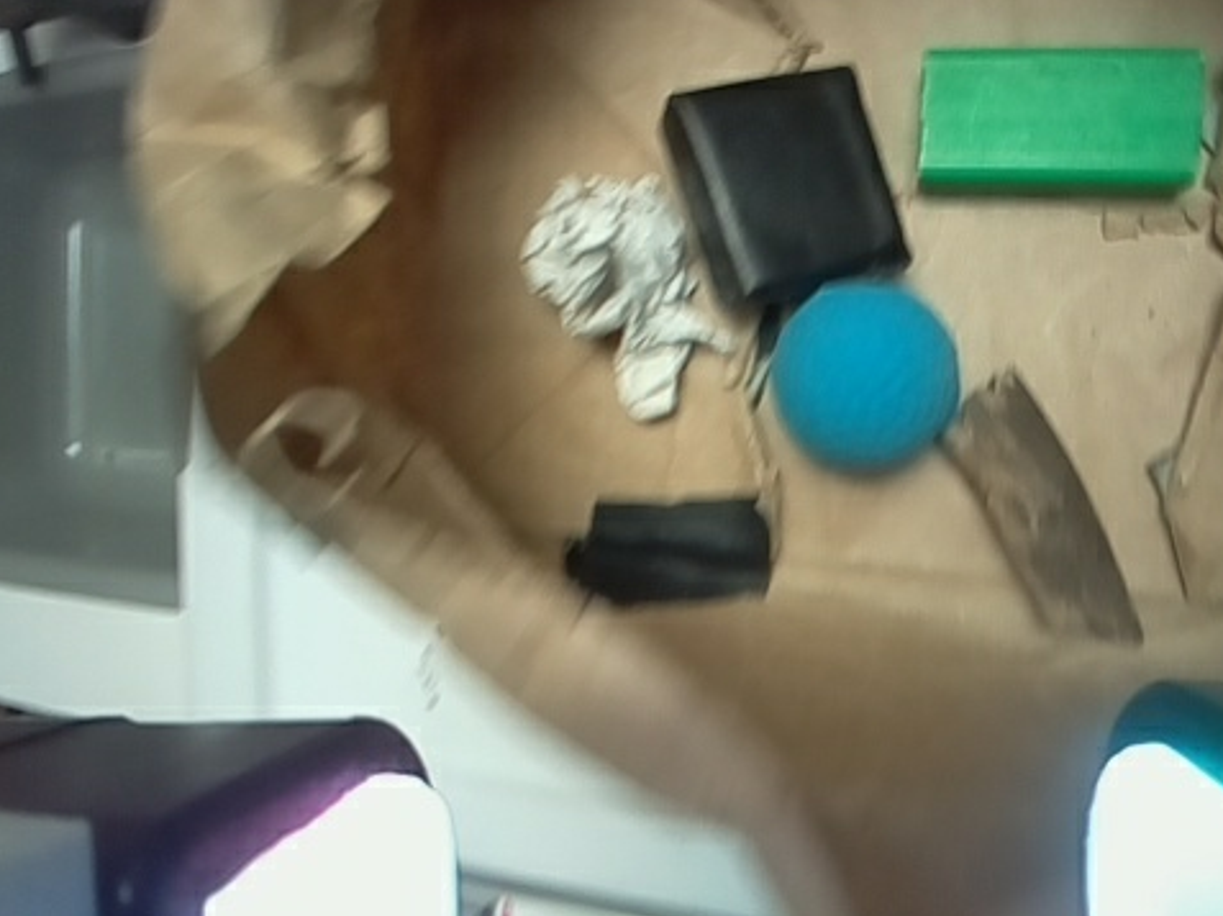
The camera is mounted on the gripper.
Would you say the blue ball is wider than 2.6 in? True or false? False.
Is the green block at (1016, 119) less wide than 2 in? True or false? True.
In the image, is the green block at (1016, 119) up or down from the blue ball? Up.
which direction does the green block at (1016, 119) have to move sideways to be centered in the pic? Left.
